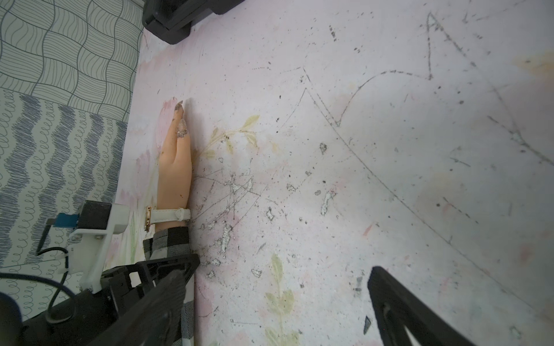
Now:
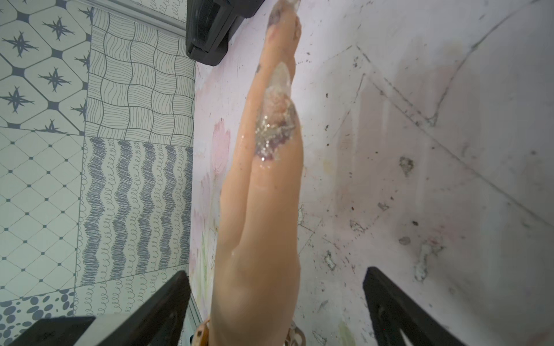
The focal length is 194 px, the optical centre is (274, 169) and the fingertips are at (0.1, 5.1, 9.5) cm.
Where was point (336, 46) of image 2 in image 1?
[290, 64]
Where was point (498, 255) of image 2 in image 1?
[357, 194]
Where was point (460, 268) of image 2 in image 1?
[342, 203]
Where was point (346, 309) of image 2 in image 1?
[278, 245]
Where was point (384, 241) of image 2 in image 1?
[307, 195]
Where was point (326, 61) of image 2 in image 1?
[282, 72]
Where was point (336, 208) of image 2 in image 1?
[279, 176]
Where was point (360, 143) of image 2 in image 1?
[298, 132]
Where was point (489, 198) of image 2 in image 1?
[357, 166]
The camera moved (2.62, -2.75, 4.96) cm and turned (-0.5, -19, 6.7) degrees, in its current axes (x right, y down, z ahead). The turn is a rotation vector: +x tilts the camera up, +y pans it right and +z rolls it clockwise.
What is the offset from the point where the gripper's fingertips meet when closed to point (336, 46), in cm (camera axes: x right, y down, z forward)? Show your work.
In image 1: (290, 64)
Lens distortion: small
Corrected for the turn = (290, 64) rotated by (0.5, 19, -6.7) degrees = (345, 48)
Shift in x = 345 − 336 = 9 px, too small to triangulate
Depth by eye ≈ 15.6 cm
Right of the camera ≈ 5.0 cm
Down from the camera ≈ -9.2 cm
From the fingertips = (right, down, depth) − fingertips = (5.0, -9.2, 15.6) − (0.1, 5.1, 9.5) = (4.9, -14.3, 6.1) cm
Between the fingers? no
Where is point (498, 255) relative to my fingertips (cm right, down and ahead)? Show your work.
In image 1: (357, 194)
Lens distortion: small
Corrected for the turn = (357, 194) rotated by (0.5, 19, -6.7) degrees = (453, 181)
Shift in y = 181 − 255 = -74 px
Pixels from centre = 181 − 169 = 12 px
Depth = (focal length × move down − pixels from centre × move ahead) / shift = (194 × (-2.75) − 12 × 4.96) / (-74) = (-533.5 − 59.52) / (-74) = -593.02 / (-74) = 8.0 cm
Right of the camera ≈ 9.3 cm
Down from the camera ≈ 3.3 cm
From the fingertips = (right, down, depth) − fingertips = (9.3, 3.3, 8.0) − (0.1, 5.1, 9.5) = (9.2, -1.8, -1.5) cm
Between the fingers? no
